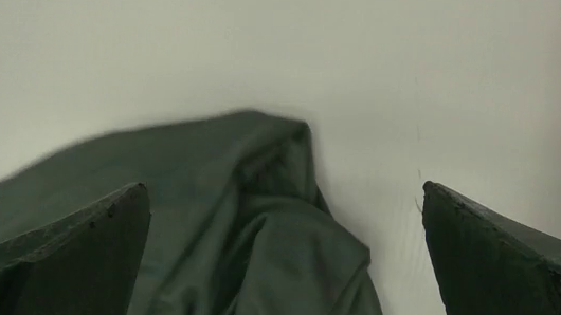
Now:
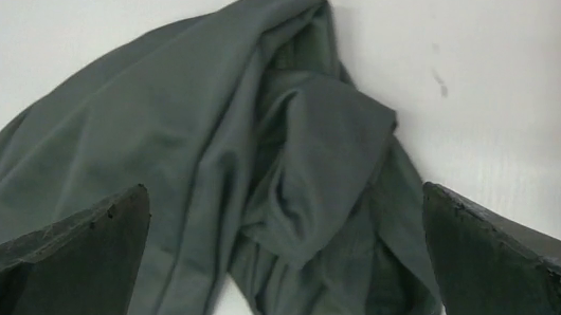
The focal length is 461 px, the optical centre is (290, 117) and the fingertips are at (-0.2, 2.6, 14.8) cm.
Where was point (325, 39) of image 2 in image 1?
[303, 165]
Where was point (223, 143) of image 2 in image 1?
[190, 278]
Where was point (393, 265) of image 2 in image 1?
out of view
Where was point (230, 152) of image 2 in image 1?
[193, 289]
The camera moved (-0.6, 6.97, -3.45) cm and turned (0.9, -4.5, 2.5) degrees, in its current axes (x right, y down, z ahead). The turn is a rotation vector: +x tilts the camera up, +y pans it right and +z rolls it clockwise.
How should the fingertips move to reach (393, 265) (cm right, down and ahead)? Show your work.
In image 1: out of view, so can't triangulate
Depth by eye ≈ 27.8 cm
Right of the camera = (x - centre x) · depth / focal length = (393 - 290) · 27.8 / 461 = 6.2 cm
Down from the camera = (y - centre y) · depth / focal length = (265 - 117) · 27.8 / 461 = 8.9 cm
From the fingertips = (right, down, depth) - fingertips = (6.2, 8.9, 27.8) - (-0.2, 2.6, 14.8) = (6.4, 6.3, 13.0) cm
Between the fingers? no
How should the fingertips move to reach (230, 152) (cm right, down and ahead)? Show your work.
In image 1: (193, 289)
Lens distortion: small
Corrected for the turn = (193, 289) rotated by (-0.9, 4.5, -2.5) degrees = (237, 298)
Shift in y = 298 - 152 = 146 px
Pixels from centre = 298 - 117 = 181 px
Depth = (focal length · move down - pixels from centre · move ahead) / shift = (461 · 6.97 - 181 · (-3.45)) / 146 = (3213.17 - (-624.45)) / 146 = 3837.62 / 146 = 26.3 cm
Right of the camera = (x - centre x) · depth / focal length = (230 - 290) · 26.3 / 461 = -3.4 cm
Down from the camera = (y - centre y) · depth / focal length = (152 - 117) · 26.3 / 461 = 2.0 cm
From the fingertips = (right, down, depth) - fingertips = (-3.4, 2.0, 26.3) - (-0.2, 2.6, 14.8) = (-3.2, -0.6, 11.5) cm
Between the fingers? no
